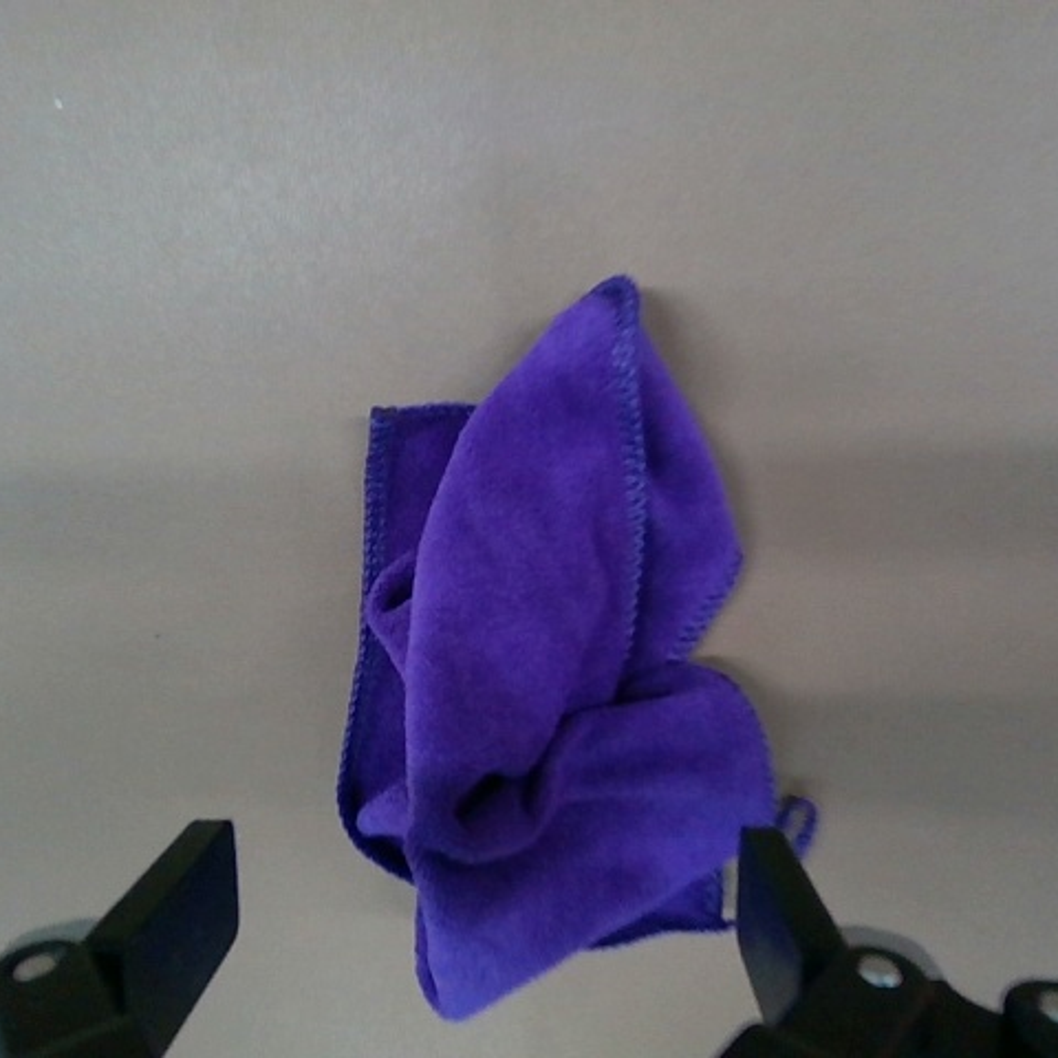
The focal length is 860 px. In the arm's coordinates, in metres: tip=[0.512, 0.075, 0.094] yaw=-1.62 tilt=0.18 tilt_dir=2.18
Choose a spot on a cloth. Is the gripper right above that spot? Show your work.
Cloth: at (549, 770)
Going straight down, the gripper lands at: (527, 751)
Offset right in the image ≈ 0.004 m
Offset up in the image ≈ -0.012 m
Image right, in the arm's axes = (cos(yaw), sin(yaw)) = (cos(-1.62), sin(-1.62)) = (-0.049, -0.999)
Image up, in the arm's axes = (-sin(yaw), cos(yaw)) = (0.999, -0.049)
Move = offset right · image right + offset up · image up = 0.004 · (-0.049, -0.999) + (-0.012) · (0.999, -0.049) = (-0.012, -0.003) m
Target = tip + move = (0.512, 0.075) + (-0.012, -0.003) = (0.500, 0.072) m
Distance to move = √((-0.012)² + (-0.003)²) = 0.012 m
Lined up (within 0.02 m)? 0.012 < 0.02, so yes
